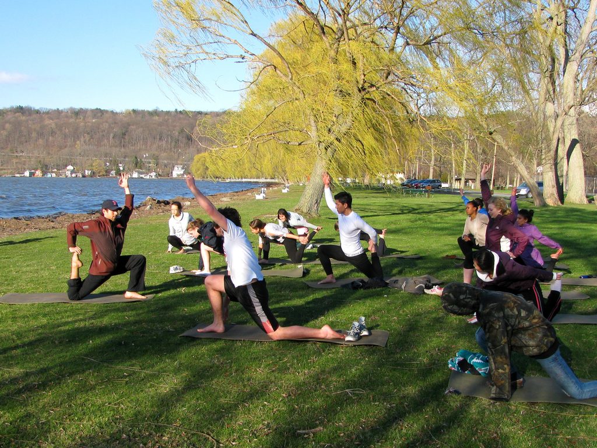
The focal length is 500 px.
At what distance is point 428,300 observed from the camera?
792cm

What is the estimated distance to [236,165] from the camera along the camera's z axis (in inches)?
819

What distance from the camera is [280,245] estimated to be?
1466 cm

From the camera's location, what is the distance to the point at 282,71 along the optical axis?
71.1 feet

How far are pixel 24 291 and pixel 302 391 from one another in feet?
21.4

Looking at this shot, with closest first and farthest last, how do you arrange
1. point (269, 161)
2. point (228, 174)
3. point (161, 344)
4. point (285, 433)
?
point (285, 433) < point (161, 344) < point (228, 174) < point (269, 161)

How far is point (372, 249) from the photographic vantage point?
8.65m

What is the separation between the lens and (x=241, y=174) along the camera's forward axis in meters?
23.2

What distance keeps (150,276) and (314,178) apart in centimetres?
1279

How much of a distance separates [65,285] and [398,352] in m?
6.70

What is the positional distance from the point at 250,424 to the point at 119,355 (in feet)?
7.13

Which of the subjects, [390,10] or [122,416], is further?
[390,10]

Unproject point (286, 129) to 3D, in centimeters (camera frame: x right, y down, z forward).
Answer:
(-47, -376, 1973)

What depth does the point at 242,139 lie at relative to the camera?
1888 cm

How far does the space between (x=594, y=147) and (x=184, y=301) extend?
54849 mm

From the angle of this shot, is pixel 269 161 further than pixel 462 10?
Yes

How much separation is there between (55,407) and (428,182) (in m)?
63.7

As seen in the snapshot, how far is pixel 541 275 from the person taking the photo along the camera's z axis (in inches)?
219

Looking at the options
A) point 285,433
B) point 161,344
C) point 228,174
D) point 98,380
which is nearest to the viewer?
point 285,433

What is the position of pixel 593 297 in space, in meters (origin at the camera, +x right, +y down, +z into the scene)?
(4.80, 1.20, 8.09)

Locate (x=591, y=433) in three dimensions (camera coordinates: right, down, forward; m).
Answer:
(2.28, 1.63, 3.88)

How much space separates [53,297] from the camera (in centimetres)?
819

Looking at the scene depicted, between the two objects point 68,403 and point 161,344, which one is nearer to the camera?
point 68,403
